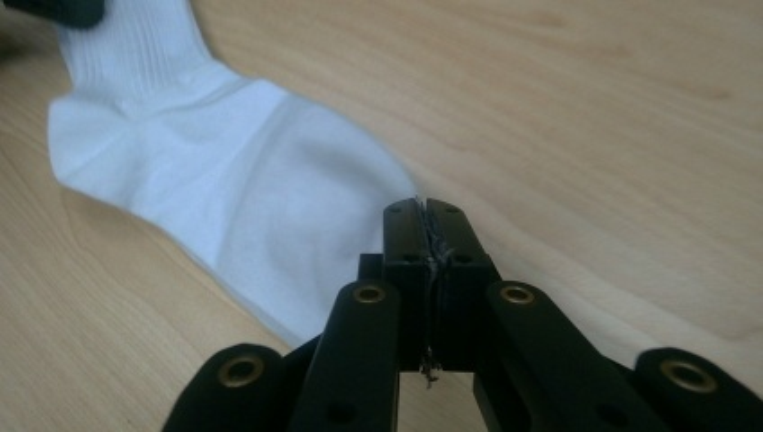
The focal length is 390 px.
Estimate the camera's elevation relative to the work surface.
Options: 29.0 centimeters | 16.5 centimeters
16.5 centimeters

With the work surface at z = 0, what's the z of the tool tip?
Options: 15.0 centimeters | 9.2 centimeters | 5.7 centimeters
5.7 centimeters

